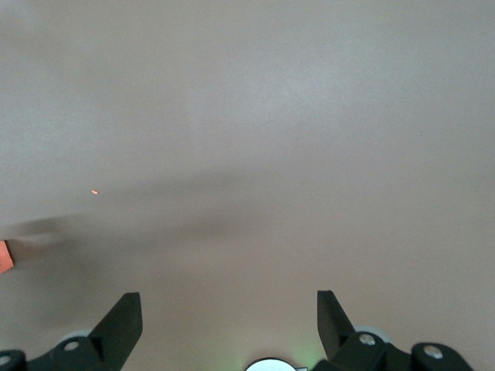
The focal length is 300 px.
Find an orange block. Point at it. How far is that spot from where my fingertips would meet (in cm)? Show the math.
Where the fingertips would meet: at (229, 295), depth ≈ 16.4 cm
Orange block: at (5, 259), depth ≈ 66.7 cm
Ahead = object depth - fingertip depth = 66.7 - 16.4 = 50.3 cm
Right of the fingertips ≈ -53.8 cm
Down from the fingertips ≈ 10.4 cm
Distance = √(ahead² + right² + down²) = √(50.3² + (-53.8)² + 10.4²) = 74.4 cm
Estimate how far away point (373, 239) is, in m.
0.667
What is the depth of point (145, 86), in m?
0.606
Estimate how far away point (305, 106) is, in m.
0.609
